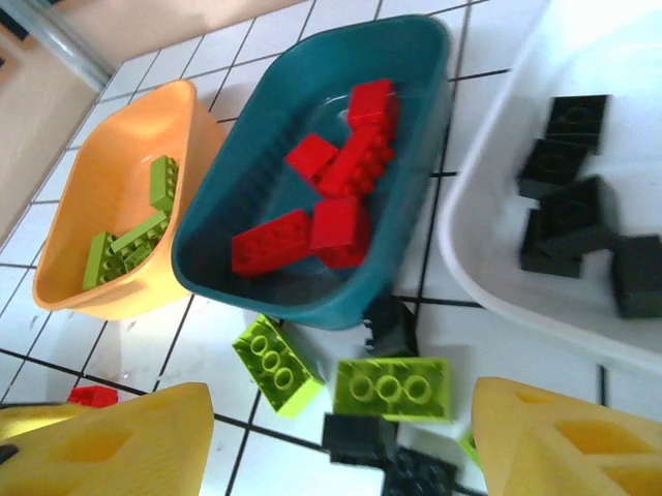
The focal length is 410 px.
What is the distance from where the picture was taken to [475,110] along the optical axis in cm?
31.7

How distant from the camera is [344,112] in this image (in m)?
0.377

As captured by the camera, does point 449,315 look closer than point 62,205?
Yes

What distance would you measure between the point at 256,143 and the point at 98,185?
0.720 feet

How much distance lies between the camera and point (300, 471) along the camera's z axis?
243 mm

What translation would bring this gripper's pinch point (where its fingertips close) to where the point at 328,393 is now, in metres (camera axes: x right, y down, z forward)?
(-0.003, 0.055, 0.166)

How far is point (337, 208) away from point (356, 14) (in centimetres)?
29.5

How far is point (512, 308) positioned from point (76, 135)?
70.9cm

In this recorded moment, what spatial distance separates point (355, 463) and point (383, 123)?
9.32 inches

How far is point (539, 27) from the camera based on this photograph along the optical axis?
0.791 ft

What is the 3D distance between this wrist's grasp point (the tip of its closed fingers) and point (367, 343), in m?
0.142

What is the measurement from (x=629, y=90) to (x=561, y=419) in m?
0.284

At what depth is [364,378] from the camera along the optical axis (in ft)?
0.764

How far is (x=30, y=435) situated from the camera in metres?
0.067

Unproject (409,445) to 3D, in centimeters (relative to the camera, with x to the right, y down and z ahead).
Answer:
(4.3, 10.7, 22.4)

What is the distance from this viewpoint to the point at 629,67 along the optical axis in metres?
0.272

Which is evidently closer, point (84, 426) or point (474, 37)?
point (84, 426)

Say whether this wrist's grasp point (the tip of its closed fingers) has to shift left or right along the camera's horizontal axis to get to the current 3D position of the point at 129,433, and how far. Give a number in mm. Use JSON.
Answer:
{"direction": "left", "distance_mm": 36}

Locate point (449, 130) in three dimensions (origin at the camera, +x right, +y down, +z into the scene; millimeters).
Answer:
(93, -95, 319)

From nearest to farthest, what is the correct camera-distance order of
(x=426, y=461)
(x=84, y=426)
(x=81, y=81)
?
(x=84, y=426) < (x=426, y=461) < (x=81, y=81)

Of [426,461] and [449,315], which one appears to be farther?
[449,315]

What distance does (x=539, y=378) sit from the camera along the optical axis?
213 millimetres

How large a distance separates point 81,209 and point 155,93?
0.145m

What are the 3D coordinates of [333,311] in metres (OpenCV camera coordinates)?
(0.002, 0.032, 0.223)

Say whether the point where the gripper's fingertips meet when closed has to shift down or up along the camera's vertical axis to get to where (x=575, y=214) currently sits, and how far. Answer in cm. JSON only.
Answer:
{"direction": "up", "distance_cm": 5.3}

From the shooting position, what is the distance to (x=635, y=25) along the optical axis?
10.38 inches

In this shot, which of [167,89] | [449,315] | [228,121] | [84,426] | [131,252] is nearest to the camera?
[84,426]
